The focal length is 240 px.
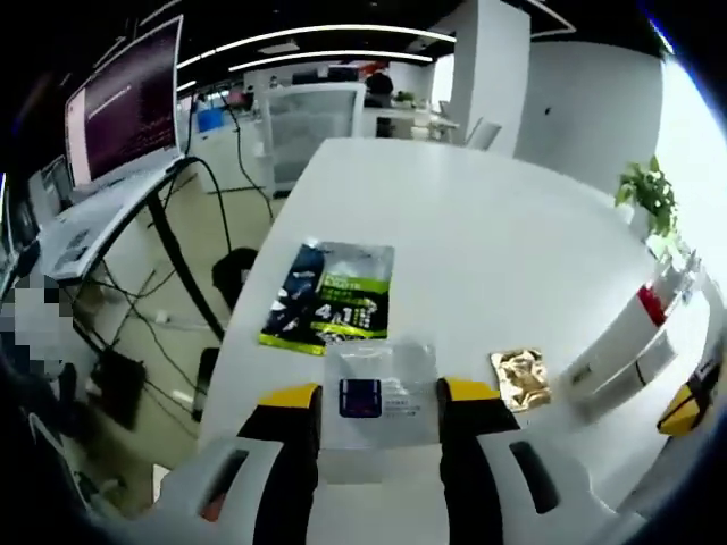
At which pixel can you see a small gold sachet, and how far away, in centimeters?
(521, 376), 17.8 centimeters

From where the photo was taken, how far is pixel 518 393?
166mm

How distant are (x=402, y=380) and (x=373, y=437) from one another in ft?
0.103

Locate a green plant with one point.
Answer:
(651,196)

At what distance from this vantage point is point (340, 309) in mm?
233

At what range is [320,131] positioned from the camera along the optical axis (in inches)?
36.85

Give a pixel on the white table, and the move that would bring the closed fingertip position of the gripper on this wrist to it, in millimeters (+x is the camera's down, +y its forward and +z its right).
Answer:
(477, 227), offset (-125, 245, 186)

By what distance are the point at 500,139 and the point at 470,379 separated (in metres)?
3.038

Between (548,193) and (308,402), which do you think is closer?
(308,402)

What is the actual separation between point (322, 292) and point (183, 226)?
7.658 feet

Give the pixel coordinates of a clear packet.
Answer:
(378, 399)

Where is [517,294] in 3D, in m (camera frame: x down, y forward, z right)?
(0.028, 0.258, 0.186)

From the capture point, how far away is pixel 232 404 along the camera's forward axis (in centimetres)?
15.5

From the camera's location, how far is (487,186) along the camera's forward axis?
53.9cm

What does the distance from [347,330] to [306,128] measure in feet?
3.304

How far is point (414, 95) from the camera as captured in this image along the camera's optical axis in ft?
12.461

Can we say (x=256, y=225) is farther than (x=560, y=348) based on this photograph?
Yes

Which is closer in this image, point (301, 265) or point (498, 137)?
point (301, 265)

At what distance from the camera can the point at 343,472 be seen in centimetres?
12.6

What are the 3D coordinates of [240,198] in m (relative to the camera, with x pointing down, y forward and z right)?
(-0.762, 2.142, -1.306)

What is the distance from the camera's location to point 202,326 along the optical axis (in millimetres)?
1054
